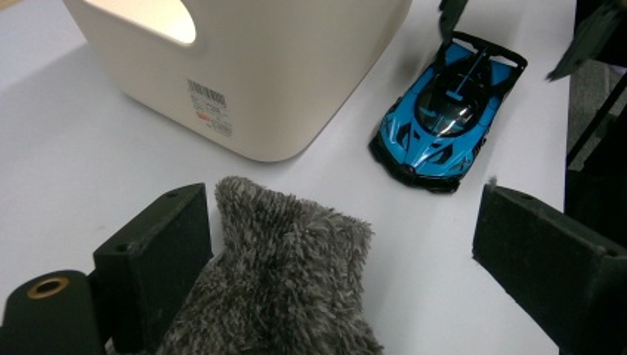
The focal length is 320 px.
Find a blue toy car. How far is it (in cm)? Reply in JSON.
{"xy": [425, 144], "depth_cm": 21.5}
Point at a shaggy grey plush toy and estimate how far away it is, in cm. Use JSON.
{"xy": [308, 305], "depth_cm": 10.2}
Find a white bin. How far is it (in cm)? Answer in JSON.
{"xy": [252, 79], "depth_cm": 14.9}
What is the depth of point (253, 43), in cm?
13.2
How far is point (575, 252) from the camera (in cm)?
6.8
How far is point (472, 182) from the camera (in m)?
0.226
